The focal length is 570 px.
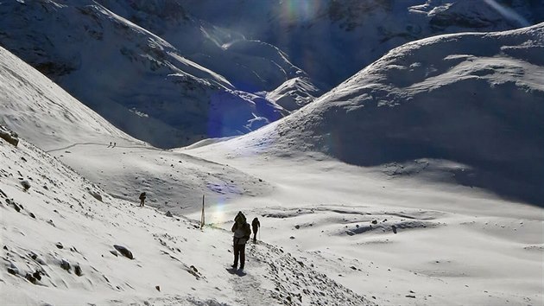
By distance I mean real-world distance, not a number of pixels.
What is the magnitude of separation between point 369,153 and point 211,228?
158 ft

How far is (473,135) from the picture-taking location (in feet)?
232

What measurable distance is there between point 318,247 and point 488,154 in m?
39.8

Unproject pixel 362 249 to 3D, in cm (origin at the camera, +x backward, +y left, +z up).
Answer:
(-3544, -557, -594)

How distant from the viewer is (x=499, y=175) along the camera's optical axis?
62188 mm

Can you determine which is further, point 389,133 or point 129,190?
point 389,133

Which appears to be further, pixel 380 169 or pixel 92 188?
pixel 380 169

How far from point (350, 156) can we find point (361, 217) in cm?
2756

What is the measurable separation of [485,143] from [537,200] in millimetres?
12945

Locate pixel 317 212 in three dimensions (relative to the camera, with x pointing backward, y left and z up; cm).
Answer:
(-4509, -356, -464)

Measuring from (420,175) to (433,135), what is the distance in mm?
11167

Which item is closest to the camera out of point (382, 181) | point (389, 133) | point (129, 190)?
point (129, 190)

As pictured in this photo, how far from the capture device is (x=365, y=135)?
75312 millimetres

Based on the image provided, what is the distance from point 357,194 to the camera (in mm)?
55875

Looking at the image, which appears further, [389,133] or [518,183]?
[389,133]

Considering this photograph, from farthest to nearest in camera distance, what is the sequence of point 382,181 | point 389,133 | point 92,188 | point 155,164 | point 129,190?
point 389,133
point 382,181
point 155,164
point 129,190
point 92,188

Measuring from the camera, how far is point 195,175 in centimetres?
5256

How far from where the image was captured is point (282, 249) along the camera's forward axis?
2498cm

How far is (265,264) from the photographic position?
17.5 m

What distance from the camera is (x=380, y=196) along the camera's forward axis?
5575cm

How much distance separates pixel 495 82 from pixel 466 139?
41.8ft

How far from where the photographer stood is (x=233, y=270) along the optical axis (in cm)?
1556

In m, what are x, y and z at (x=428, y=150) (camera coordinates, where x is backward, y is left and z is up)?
(-68.62, -18.73, 0.26)
